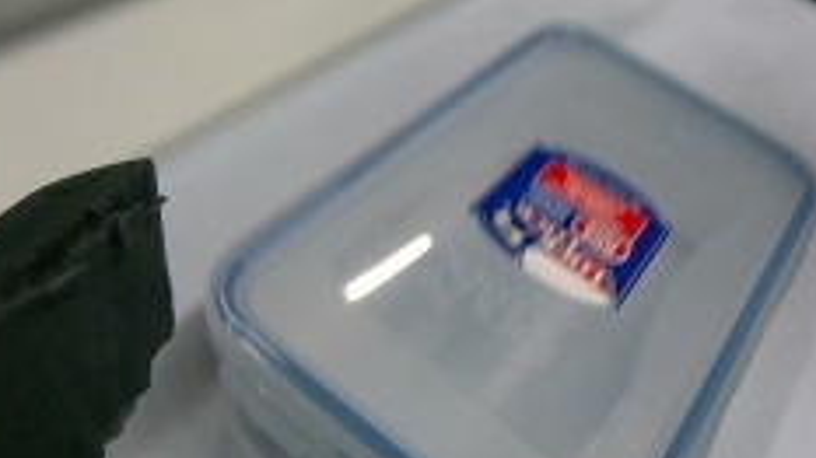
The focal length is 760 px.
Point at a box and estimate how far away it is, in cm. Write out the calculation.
Location: (516, 305)
Opposite edges: (303, 198), (716, 435)
Span in the image = √((716 - 303)² + (435 - 198)²) = 476 px
Physical span ≈ 12.8 cm
Depth = focal length × physical span / span in the image = 760 × 12.8 / 476 = 20.4 cm
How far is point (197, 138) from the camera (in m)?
0.303
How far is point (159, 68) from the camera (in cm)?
31.4
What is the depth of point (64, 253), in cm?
7.0
